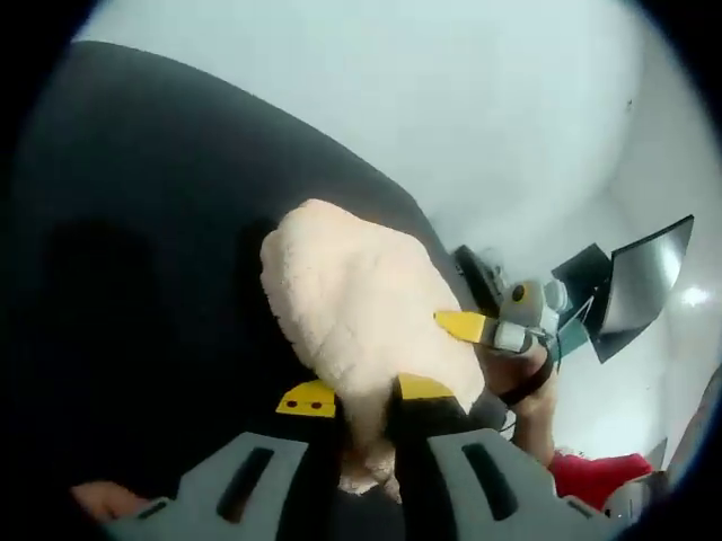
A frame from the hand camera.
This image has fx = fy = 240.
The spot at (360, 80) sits 37.0 centimetres from the camera.
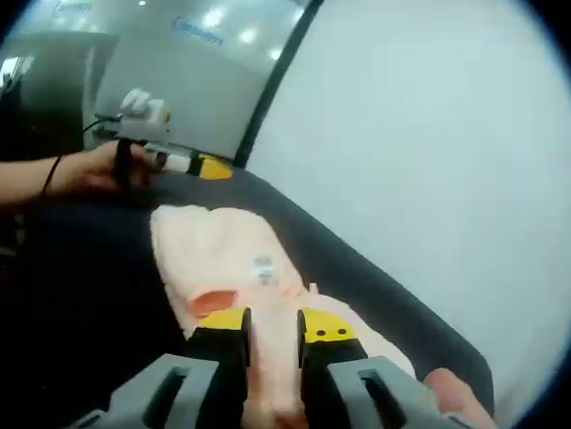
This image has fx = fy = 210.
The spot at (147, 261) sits 17.7 centimetres from the camera.
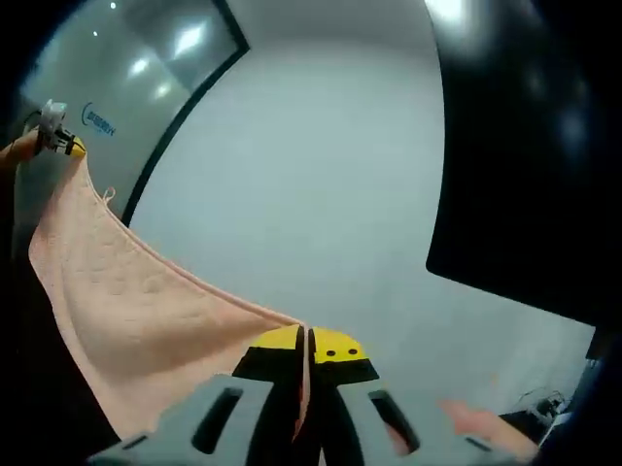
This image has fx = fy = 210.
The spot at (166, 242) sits 73.9 centimetres from the camera.
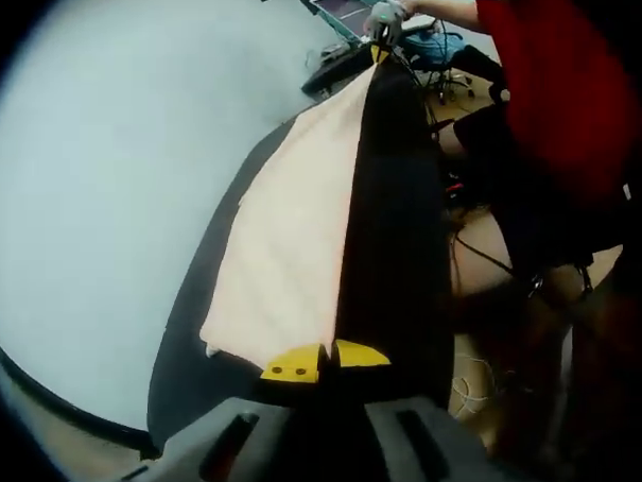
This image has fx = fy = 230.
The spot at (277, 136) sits 72.4 centimetres from the camera.
